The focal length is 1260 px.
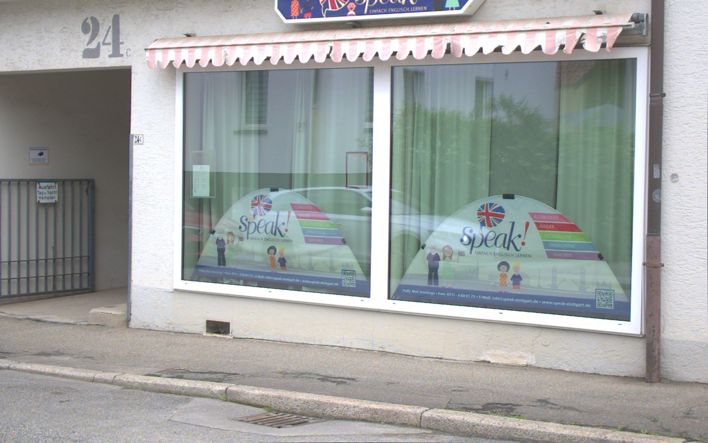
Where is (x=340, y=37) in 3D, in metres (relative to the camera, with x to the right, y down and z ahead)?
(-0.10, -1.56, 11.06)

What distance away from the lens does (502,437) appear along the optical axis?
321 inches

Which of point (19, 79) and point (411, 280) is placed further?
point (19, 79)

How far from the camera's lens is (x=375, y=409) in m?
8.88

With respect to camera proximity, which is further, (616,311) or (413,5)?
(413,5)

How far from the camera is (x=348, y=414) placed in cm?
886

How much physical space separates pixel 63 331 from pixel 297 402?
4.58 metres

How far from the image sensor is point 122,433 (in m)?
8.32

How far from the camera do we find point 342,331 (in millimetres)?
11215

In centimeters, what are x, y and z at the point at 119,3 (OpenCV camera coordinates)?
(-233, -212, 1264)

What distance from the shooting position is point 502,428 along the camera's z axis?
8.26 meters

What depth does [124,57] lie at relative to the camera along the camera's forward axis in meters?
12.6

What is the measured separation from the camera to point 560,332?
9.90 m

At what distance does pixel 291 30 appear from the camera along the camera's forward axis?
443 inches

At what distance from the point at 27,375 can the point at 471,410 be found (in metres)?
4.07

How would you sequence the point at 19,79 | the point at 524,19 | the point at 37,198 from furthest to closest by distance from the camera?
the point at 37,198
the point at 19,79
the point at 524,19

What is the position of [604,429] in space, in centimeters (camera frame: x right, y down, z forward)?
(166, 138, 828)

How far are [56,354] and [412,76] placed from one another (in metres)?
4.16

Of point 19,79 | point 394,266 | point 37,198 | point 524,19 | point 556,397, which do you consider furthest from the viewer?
point 37,198

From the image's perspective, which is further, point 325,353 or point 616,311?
point 325,353

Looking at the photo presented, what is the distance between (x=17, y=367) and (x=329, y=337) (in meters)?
2.75

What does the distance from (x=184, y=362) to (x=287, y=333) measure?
3.29 ft

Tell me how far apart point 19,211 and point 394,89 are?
572 cm
